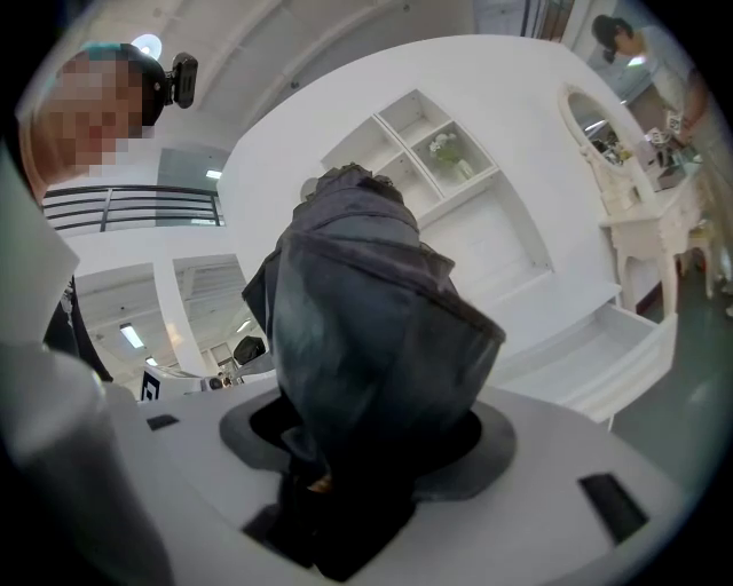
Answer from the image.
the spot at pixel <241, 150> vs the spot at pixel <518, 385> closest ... The spot at pixel <518, 385>
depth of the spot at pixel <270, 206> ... 4.6 feet
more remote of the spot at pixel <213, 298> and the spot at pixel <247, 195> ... The spot at pixel <213, 298>
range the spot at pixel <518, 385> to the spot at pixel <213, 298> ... 12.9 feet
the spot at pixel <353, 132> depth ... 2.5 feet
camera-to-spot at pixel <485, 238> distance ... 2.7 feet
